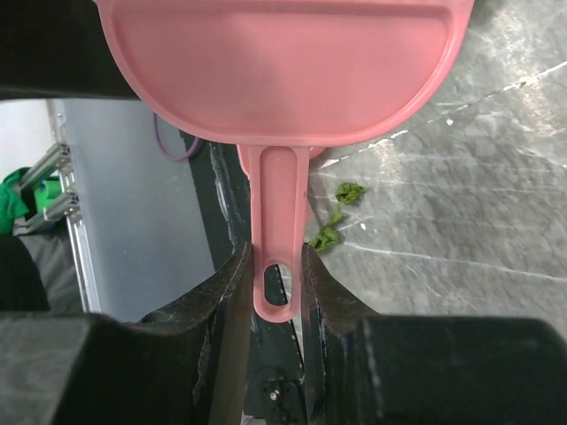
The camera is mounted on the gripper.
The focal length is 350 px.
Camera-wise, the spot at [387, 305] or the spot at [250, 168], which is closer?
The nearer one is the spot at [250, 168].
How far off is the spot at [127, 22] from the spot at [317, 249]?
~34.2 centimeters
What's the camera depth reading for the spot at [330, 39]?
Close to 11.0 centimeters.
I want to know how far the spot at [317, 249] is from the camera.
42.4 centimeters from the camera.
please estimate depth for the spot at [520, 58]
It's roughly 31.3 centimeters from the lens.
